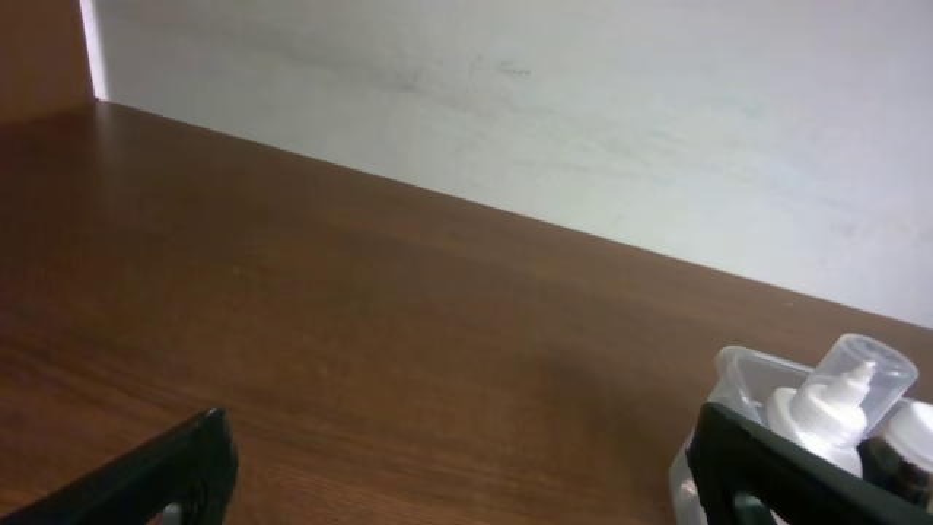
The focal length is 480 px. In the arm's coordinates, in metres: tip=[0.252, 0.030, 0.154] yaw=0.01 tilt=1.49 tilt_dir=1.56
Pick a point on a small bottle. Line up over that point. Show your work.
Small bottle: at (895, 451)
Where the gripper would land: below the image
Gap right in the image ≈ 0.240 m
Gap up in the image ≈ 0.092 m
Image right, in the arm's axes = (cos(yaw), sin(yaw)) = (cos(0.01), sin(0.01)) = (1.000, 0.010)
Image up, in the arm's axes = (-sin(yaw), cos(yaw)) = (-0.010, 1.000)
Move = gap right × image right + gap up × image up = 0.240 × (1.000, 0.010) + 0.092 × (-0.010, 1.000) = (0.239, 0.094) m
Target = tip + move = (0.252, 0.030) + (0.239, 0.094) = (0.491, 0.124) m
Distance to move = √(0.239² + 0.094²) = 0.257 m
Already lined up (within 0.02 m)? 0.257 ≥ 0.02, so no
